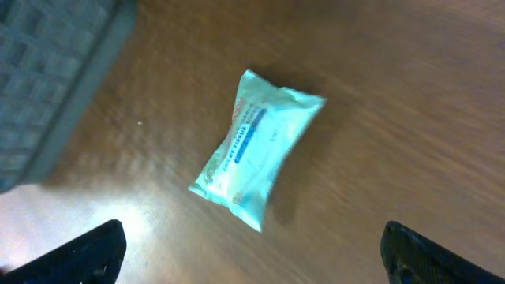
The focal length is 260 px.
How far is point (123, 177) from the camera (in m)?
0.310
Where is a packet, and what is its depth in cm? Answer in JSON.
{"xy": [276, 110], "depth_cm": 20.6}
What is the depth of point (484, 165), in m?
0.173
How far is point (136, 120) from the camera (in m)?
0.311
